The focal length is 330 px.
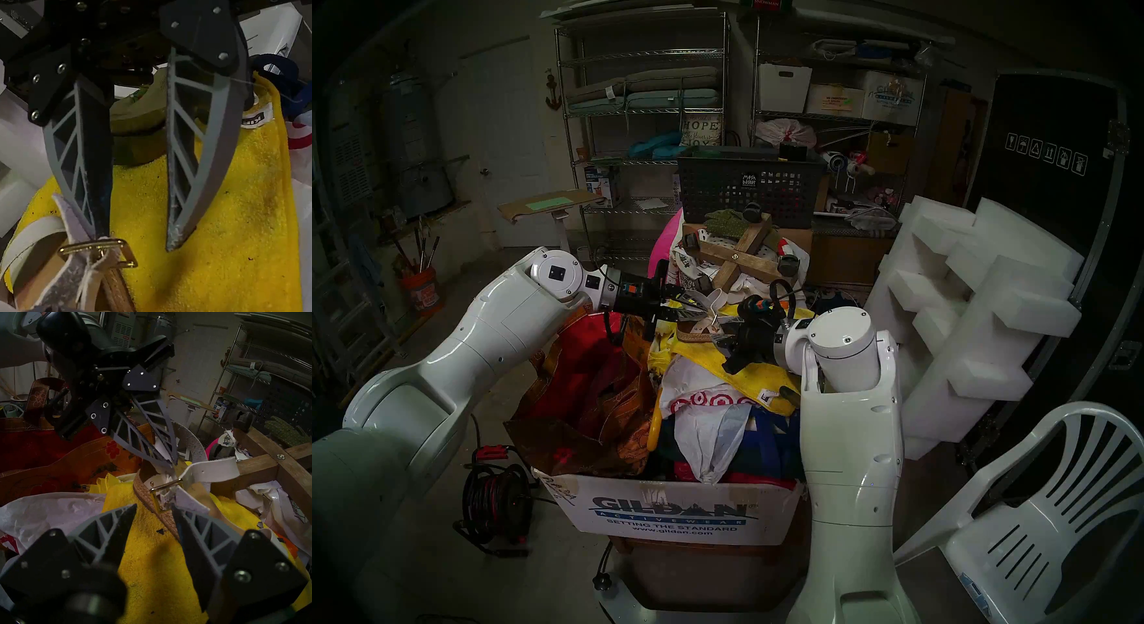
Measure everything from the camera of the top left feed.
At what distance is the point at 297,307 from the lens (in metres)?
0.138

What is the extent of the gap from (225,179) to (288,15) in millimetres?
996

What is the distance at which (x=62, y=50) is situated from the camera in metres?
0.181

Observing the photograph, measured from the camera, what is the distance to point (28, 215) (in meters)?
0.360

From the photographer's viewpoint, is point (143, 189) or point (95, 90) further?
point (143, 189)

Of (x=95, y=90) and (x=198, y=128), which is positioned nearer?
(x=198, y=128)

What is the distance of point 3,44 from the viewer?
1025 mm

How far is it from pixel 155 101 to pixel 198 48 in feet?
0.617

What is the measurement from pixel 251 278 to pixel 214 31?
0.107m

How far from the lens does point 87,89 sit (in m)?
0.184

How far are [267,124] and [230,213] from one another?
6.9 cm

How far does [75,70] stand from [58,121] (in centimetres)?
2.8

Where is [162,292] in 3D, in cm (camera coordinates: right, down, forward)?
(0.7, 7.4, 18.2)

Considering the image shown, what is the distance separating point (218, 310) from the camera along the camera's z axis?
154mm

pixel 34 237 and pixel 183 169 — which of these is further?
pixel 34 237

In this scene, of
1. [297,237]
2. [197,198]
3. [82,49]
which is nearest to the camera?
[197,198]

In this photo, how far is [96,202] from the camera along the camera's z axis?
0.519ft

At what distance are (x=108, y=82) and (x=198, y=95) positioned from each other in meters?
0.072

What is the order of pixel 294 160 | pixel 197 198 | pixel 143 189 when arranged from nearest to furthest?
pixel 197 198 → pixel 294 160 → pixel 143 189

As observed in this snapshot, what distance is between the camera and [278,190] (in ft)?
0.624

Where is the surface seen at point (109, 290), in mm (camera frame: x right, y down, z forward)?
(-23, 77, 185)

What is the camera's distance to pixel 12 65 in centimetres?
19.2

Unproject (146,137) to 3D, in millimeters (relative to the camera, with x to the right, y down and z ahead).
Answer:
(-7, -17, 301)
